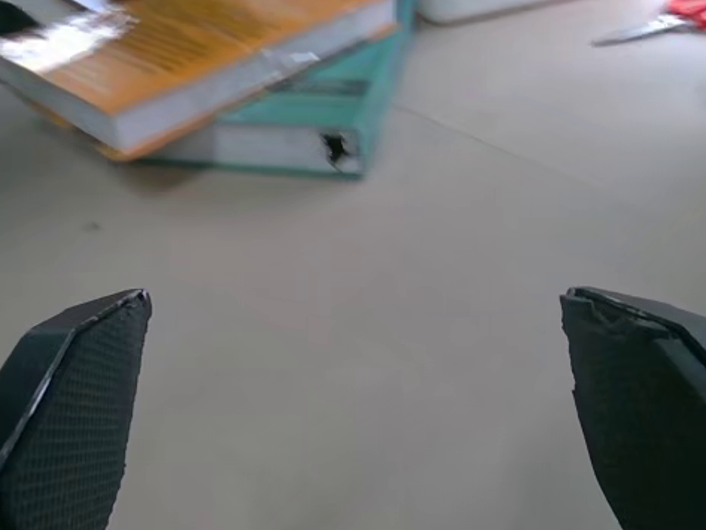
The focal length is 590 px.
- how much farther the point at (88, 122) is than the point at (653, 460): 0.224 metres.
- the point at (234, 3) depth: 0.382 metres.
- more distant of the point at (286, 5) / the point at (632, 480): The point at (286, 5).
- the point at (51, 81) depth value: 0.308 metres.
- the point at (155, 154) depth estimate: 0.346 metres.
